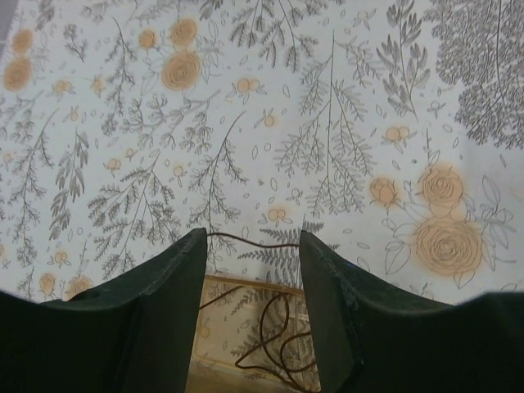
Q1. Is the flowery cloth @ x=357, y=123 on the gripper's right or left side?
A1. right

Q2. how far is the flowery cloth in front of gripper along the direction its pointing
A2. 124 mm

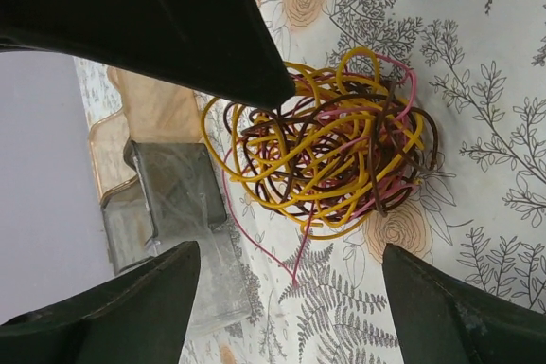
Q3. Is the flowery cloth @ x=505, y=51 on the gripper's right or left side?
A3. right

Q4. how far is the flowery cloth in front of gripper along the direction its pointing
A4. 50 mm

